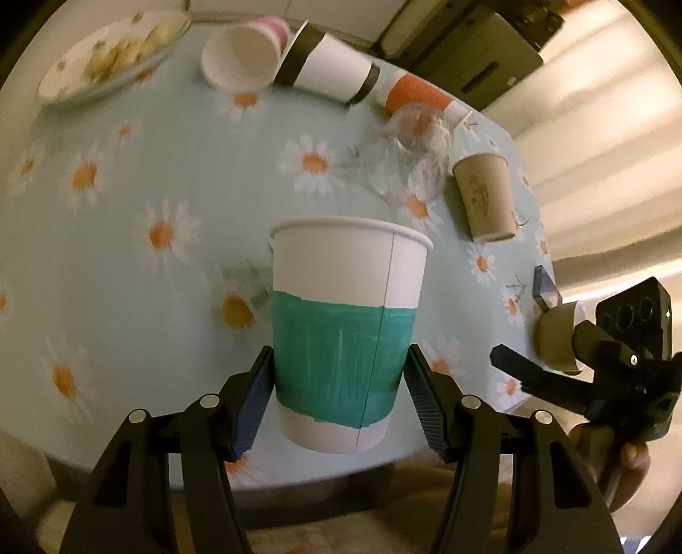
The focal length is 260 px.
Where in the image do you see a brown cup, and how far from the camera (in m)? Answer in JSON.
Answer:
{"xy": [484, 196], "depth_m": 0.229}

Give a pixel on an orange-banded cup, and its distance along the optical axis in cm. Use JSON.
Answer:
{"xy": [418, 94], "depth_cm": 20.9}

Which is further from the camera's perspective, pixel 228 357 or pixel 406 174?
pixel 406 174

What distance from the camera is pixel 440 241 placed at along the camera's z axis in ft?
0.800

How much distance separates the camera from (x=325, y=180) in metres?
0.204

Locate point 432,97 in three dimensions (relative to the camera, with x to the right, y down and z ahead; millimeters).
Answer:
(92, -191, 206)

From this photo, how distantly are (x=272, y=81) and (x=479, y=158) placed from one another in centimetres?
21.8

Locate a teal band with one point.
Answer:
(345,337)

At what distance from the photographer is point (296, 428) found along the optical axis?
0.306 ft

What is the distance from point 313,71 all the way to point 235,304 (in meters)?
0.210

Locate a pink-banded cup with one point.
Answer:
(243, 56)

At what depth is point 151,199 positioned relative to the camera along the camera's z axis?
14.4cm

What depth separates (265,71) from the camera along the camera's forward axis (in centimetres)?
17.0

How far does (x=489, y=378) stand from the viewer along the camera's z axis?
0.240m

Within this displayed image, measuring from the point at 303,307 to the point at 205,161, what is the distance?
15.7 cm

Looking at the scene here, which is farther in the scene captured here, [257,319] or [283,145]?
[283,145]

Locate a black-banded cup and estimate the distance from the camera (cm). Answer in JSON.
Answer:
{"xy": [328, 68], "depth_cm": 17.7}

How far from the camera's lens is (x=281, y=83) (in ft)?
0.638

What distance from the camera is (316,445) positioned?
0.297 ft

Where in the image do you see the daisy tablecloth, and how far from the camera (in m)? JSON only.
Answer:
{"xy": [171, 179], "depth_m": 0.152}

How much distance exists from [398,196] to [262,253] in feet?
0.447

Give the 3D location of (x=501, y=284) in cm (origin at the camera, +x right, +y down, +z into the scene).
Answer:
(19.1, -0.1, 27.6)

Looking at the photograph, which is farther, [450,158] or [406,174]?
[450,158]
